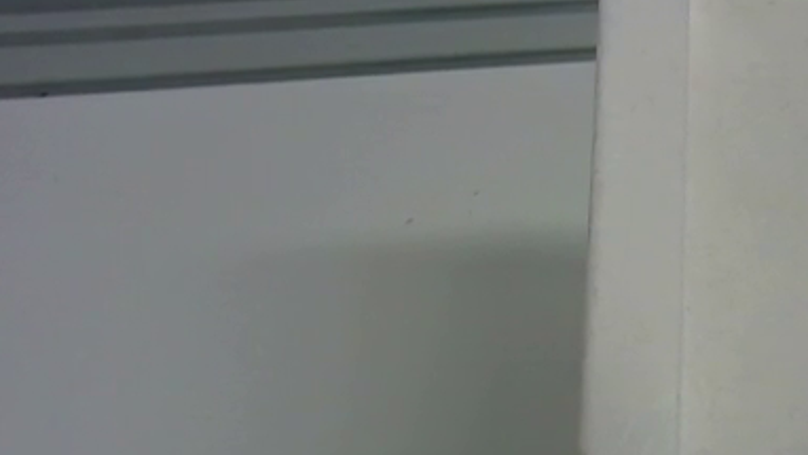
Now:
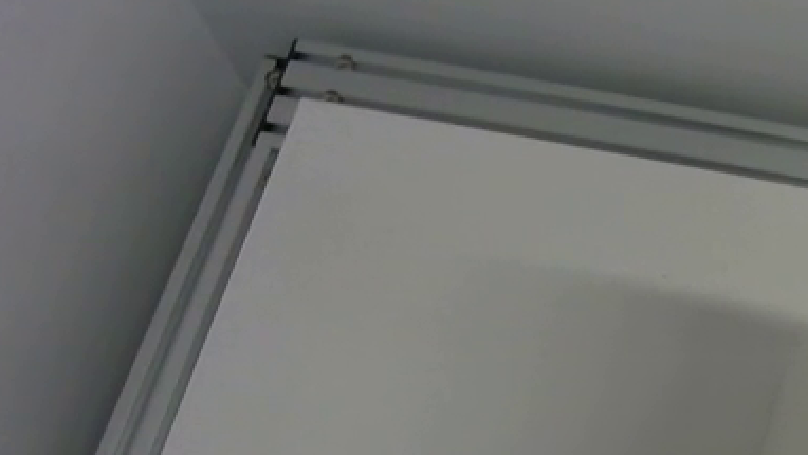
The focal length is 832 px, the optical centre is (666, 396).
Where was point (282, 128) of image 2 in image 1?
out of view
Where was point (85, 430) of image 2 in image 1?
out of view
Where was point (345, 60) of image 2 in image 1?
out of view
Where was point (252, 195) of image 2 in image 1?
out of view
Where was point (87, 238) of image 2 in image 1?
out of view
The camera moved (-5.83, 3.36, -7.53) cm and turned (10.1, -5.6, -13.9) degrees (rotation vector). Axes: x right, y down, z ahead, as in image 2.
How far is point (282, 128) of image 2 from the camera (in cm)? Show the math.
Match in image 1: out of view, so can't triangulate
Depth ≈ 55.5 cm
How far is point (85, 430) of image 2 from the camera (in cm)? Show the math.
Match in image 1: out of view, so can't triangulate
Depth ≈ 54.8 cm
